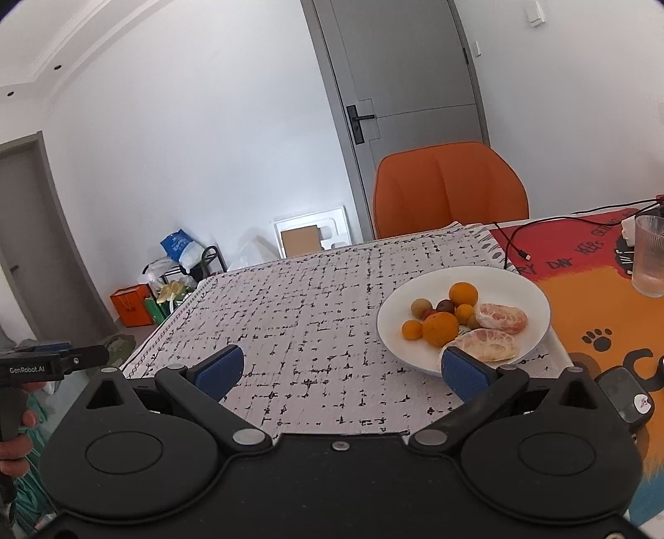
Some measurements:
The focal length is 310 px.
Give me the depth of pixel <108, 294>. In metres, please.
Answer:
2.30 meters
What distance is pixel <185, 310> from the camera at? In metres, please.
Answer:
0.61 meters
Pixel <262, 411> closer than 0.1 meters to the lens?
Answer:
Nope
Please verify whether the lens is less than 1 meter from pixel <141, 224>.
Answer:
Nope
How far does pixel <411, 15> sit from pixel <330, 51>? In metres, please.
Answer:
0.54 meters
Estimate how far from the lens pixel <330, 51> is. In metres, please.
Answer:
1.44 meters
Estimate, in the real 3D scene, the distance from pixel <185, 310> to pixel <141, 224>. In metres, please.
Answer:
1.94 meters
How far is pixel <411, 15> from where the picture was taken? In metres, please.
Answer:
1.29 meters
